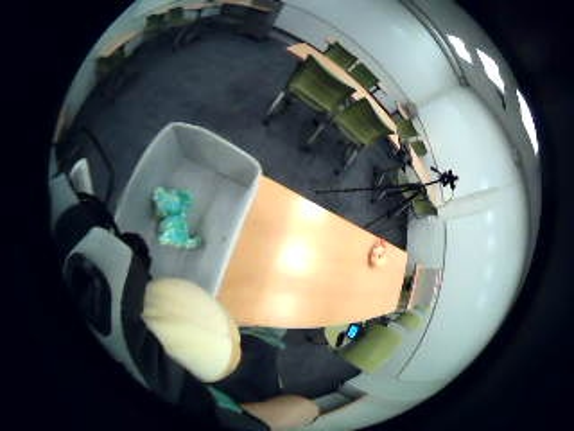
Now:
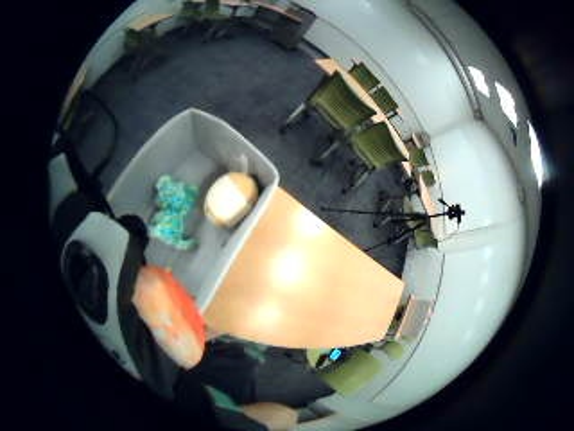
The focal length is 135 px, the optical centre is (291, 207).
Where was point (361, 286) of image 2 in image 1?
[362, 260]
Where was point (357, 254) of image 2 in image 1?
[356, 230]
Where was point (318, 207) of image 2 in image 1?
[313, 191]
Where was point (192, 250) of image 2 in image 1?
[199, 247]
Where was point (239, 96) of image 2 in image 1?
[217, 96]
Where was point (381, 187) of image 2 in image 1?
[373, 162]
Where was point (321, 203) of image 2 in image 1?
[316, 187]
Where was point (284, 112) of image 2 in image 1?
[264, 103]
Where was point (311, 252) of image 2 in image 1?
[307, 234]
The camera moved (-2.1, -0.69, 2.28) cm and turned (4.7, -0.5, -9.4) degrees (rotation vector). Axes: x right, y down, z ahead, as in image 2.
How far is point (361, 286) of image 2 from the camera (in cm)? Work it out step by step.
Same point in image 1: (362, 260)
Lens distortion: too large to triangulate
Estimated depth: about 44.2 cm
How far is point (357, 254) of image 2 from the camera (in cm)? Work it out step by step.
Same point in image 1: (356, 230)
Lens distortion: too large to triangulate
Estimated depth: about 45.8 cm
